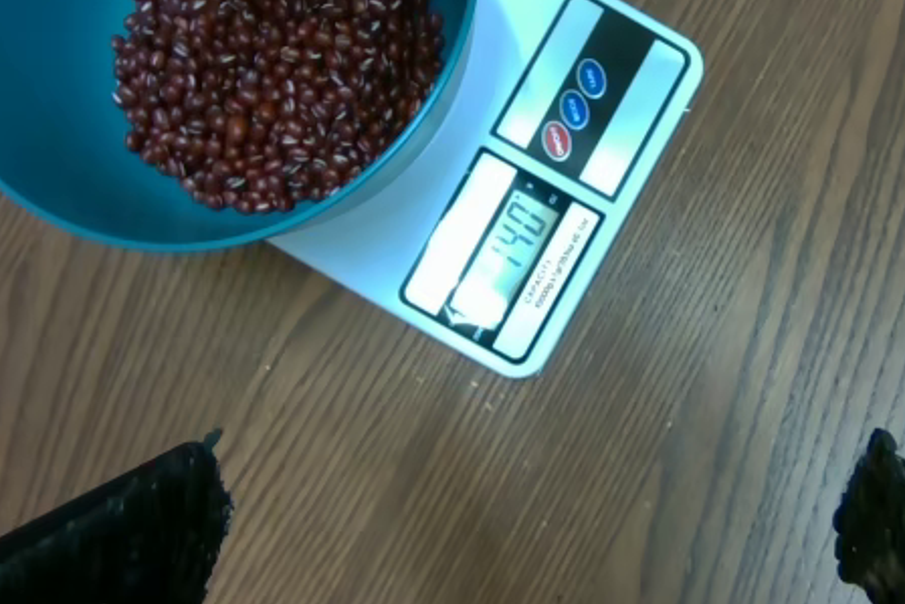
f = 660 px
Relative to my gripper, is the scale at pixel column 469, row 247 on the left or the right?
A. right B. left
B
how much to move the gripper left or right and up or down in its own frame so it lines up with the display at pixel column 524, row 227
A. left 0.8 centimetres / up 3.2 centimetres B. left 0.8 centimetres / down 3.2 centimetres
B
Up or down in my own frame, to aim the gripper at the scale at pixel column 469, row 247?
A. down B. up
A
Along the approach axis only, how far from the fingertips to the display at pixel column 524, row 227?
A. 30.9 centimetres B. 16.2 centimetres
B
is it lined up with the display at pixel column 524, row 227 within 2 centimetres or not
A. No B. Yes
A
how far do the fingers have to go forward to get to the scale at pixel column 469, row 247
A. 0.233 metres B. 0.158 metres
B
